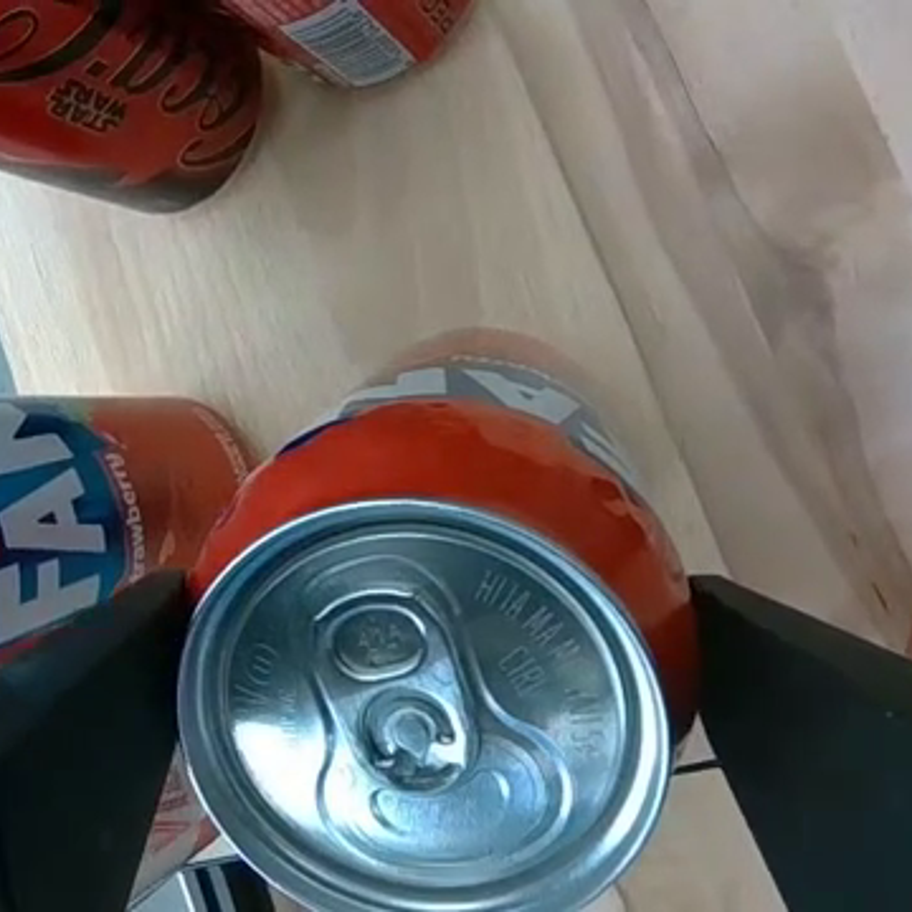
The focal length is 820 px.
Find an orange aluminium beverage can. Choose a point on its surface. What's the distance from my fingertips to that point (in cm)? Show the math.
Where the fingertips would meet: pixel (440, 607), depth: about 11.0 cm
Orange aluminium beverage can: pixel (439, 682), depth: about 8.8 cm
Forward = object depth - fingertip depth = 8.8 - 11.0 = -2.2 cm
Right of the fingertips: about -0.2 cm
Down from the fingertips: about 0.5 cm
Straight-line distance = sqrt(forward^2 + right^2 + down^2) = sqrt((-2.2)^2 + (-0.2)^2 + 0.5^2) = 2.3 cm
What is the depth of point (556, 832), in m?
0.09
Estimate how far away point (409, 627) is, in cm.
8.8
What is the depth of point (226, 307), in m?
0.24
